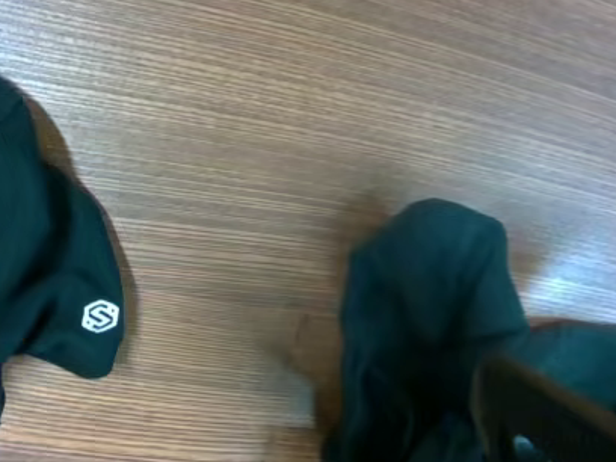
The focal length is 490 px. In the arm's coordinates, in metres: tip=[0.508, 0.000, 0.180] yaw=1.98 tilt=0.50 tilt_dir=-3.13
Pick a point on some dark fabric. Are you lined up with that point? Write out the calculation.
Dark fabric: at (432, 314)
Spot straight below the gripper: (170, 259)
Offset right in the picture ≈ 0.159 m
Offset up in the picture ≈ -0.035 m
Picture right, in the arm's axes = (cos(yaw), sin(yaw)) = (cos(1.98), sin(1.98)) = (-0.398, 0.917)
Picture up, in the arm's axes = (-sin(yaw), cos(yaw)) = (-0.917, -0.398)
Move = offset right × picture right + offset up × picture up = 0.159 × (-0.398, 0.917) + (-0.035) × (-0.917, -0.398) = (-0.031, 0.160) m
New position = tip + move = (0.508, 0.000) + (-0.031, 0.160) = (0.477, 0.160) m
Distance to move = √((-0.031)² + 0.160²) = 0.163 m
Lined up (within 0.02 m)? 0.163 ≥ 0.02, so no
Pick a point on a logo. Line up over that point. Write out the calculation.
Logo: at (100, 313)
Spot straight below the gripper: (170, 259)
Offset right in the picture ≈ -0.037 m
Offset up in the picture ≈ -0.025 m
Picture right, in the arm's axes = (cos(yaw), sin(yaw)) = (cos(1.98), sin(1.98)) = (-0.398, 0.917)
Picture up, in the arm's axes = (-sin(yaw), cos(yaw)) = (-0.917, -0.398)
Move = offset right × picture right + offset up × picture up = -0.037 × (-0.398, 0.917) + (-0.025) × (-0.917, -0.398) = (0.038, -0.024) m
New position = tip + move = (0.508, 0.000) + (0.038, -0.024) = (0.546, -0.024) m
Distance to move = √(0.038² + (-0.024)²) = 0.045 m
Lined up before the move (within 0.02 m)? 0.045 ≥ 0.02, so no
